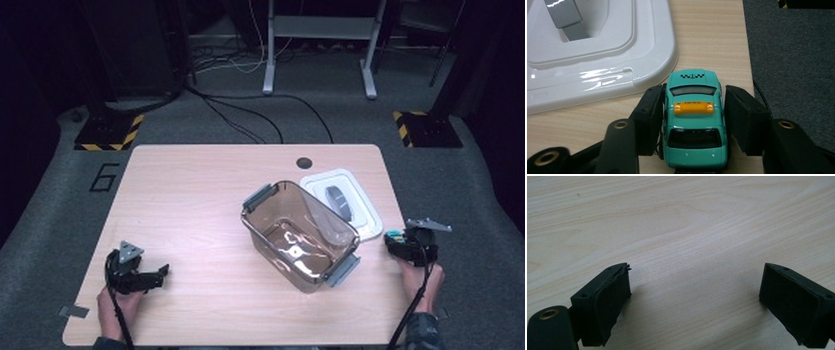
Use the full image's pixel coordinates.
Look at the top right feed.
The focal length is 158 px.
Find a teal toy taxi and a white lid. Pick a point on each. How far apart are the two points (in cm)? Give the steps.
Teal toy taxi: at (694, 122), depth ≈ 8.2 cm
White lid: at (599, 54), depth ≈ 13.4 cm
Gap in the image plane ≈ 9.0 cm
Depth gap = 13.4 − 8.2 = 5.2 cm
Total distance = √(gap in the image plane² + depth gap²) = √(9.0² + 5.2²) = 10.4 cm
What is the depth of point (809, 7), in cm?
103.8
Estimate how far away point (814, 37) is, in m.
0.92
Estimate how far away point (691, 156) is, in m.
0.08
